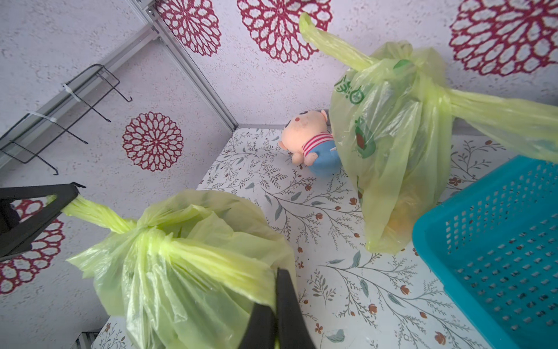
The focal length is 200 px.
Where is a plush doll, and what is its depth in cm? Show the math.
Location: (307, 140)
Edges: (298, 114), (316, 175)
Span in pixels = sqrt((316 - 298)^2 + (175 - 114)^2) = 64 px
Actual span: about 14.2 cm
Depth = focal length * actual span / span in pixels = 200 * 14.2 / 64 = 44.4 cm
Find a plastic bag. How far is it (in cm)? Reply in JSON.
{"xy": [394, 109], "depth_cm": 21.1}
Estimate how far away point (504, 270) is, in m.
0.253
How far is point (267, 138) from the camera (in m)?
0.646
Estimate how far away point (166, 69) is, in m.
0.607
